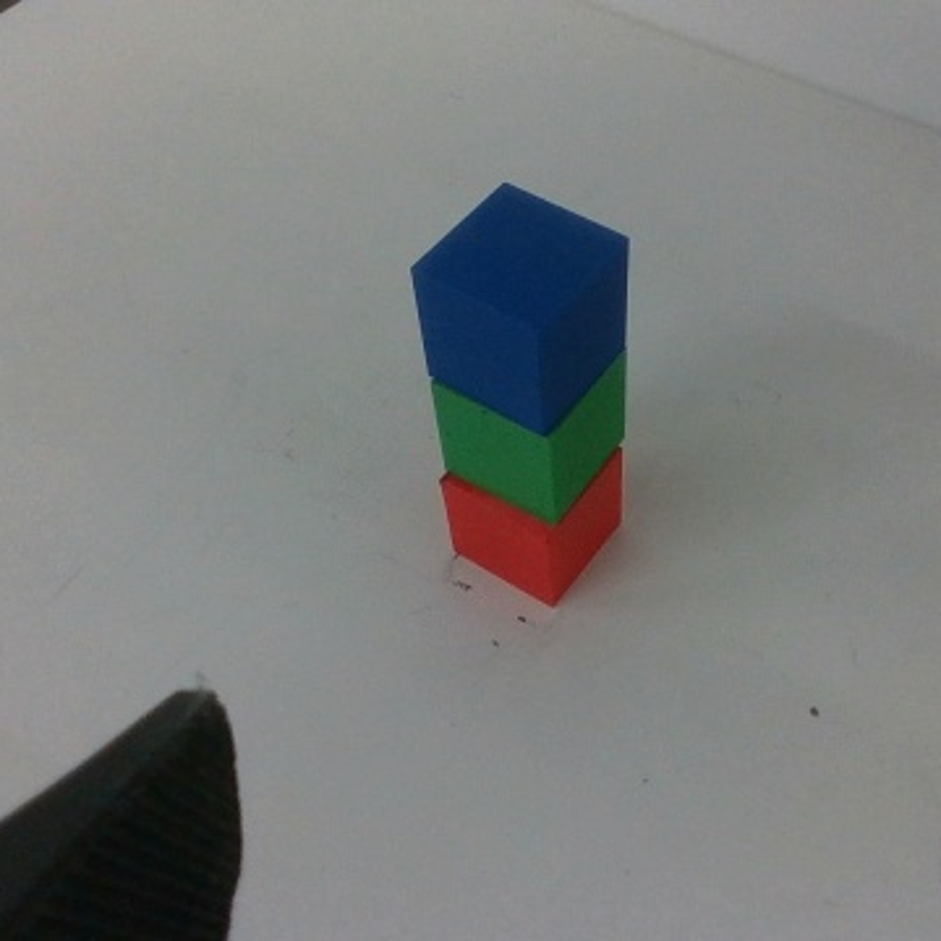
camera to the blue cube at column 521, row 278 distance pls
The depth is 36.2 centimeters.
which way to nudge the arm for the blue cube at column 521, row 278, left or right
Looks like left.
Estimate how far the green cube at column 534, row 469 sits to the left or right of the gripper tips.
Looks like 0.7 centimeters left.
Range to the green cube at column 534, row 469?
About 40.7 centimeters from the camera.
